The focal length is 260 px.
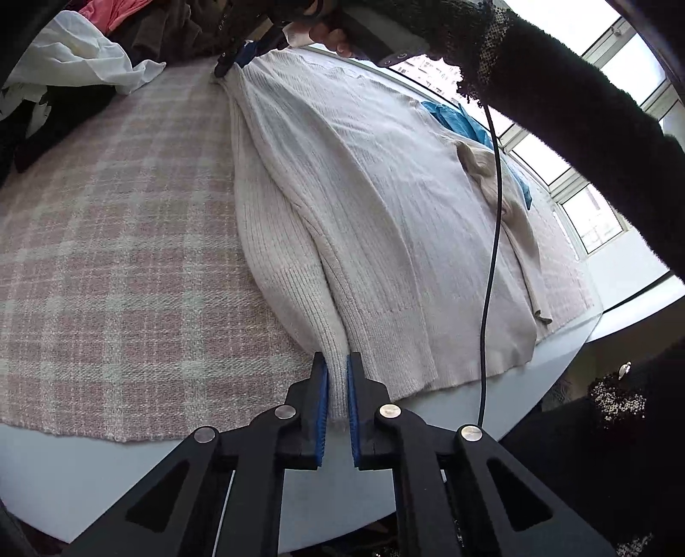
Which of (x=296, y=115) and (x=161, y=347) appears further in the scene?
(x=296, y=115)

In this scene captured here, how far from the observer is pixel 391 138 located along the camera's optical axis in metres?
0.292

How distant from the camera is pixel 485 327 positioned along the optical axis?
8.28 inches

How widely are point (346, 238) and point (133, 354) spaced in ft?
0.466

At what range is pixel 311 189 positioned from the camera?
0.547 feet

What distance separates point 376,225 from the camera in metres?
0.181

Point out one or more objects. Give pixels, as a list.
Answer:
- black cable [496, 240]
- tabletop [86, 471]
- pink checked cloth [111, 239]
- cream sweater [385, 205]
- blue garment [463, 122]

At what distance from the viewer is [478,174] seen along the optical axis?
0.389m

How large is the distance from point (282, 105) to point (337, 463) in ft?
0.918

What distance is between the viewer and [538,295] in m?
0.304

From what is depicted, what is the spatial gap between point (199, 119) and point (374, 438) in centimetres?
27.4

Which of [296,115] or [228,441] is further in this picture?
[296,115]

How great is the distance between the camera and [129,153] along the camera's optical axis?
141mm

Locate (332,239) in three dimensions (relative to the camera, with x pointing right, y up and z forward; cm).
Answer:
(-0.3, 3.0, 15.6)

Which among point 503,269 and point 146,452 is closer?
point 146,452

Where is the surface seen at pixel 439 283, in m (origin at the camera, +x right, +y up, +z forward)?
(0.084, 0.004, 0.207)

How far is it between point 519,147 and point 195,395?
1.207m

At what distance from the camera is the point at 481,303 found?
22.6 cm
